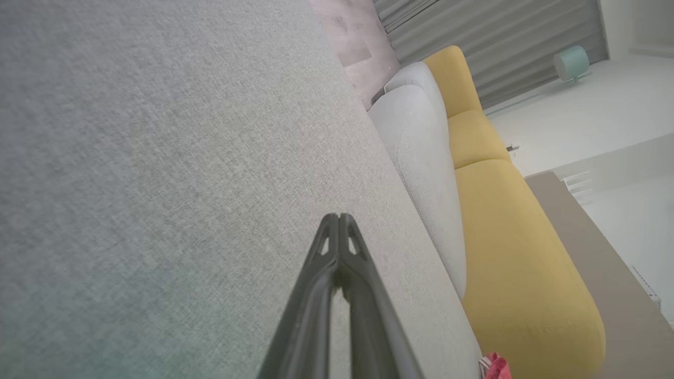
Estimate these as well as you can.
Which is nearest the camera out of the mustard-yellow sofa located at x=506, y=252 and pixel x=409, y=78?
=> The nearer one is the mustard-yellow sofa located at x=506, y=252.
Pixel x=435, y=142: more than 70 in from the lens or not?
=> nope
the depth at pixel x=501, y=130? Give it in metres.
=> Estimated at 2.553 m.
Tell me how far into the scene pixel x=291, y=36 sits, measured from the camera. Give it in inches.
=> Approximately 10.0 in.
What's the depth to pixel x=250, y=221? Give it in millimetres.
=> Around 147 mm.
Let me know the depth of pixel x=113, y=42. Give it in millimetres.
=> That's 114 mm.
